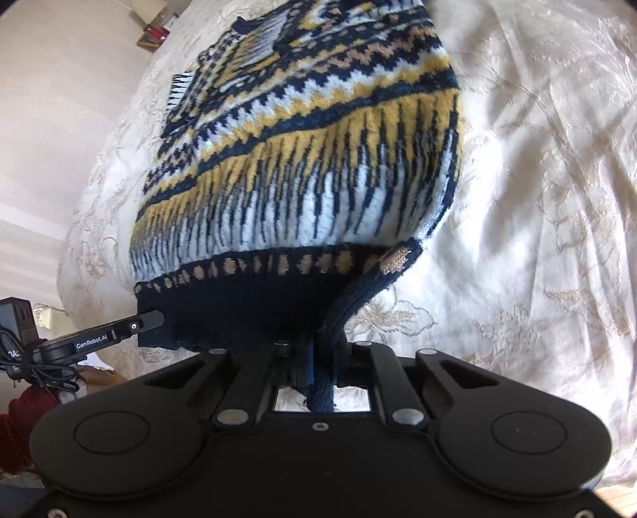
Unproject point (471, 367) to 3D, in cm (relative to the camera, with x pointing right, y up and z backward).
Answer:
(4.3, -3.0, -7.5)

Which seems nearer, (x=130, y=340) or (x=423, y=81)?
(x=423, y=81)

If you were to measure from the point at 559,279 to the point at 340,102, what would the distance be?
16.8cm

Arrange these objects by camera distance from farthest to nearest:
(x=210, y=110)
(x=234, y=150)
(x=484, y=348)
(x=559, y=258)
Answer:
(x=210, y=110) → (x=234, y=150) → (x=484, y=348) → (x=559, y=258)

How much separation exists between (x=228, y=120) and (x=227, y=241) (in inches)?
4.51

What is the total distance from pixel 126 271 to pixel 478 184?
15.53 inches

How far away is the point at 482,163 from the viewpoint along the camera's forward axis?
0.399 feet

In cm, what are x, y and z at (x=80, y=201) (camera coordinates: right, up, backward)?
(-65.6, 16.6, -58.8)

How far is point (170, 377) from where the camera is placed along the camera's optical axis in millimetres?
72

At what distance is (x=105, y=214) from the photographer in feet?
1.377

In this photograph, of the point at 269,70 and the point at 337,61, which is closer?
the point at 337,61

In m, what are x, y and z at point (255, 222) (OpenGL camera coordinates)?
(-0.045, 0.027, -0.194)

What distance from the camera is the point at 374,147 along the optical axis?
0.493 feet

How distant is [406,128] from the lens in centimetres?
14.0

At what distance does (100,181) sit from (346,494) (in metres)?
0.737

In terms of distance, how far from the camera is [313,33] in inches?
8.77

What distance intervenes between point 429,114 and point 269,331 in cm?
16.0

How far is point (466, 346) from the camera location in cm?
13.2

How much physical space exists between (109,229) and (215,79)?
0.936ft

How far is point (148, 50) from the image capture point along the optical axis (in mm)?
1270

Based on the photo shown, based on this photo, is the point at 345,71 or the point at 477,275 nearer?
the point at 477,275

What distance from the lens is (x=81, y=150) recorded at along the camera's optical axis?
3.433 ft

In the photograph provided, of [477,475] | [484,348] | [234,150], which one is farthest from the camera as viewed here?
[234,150]
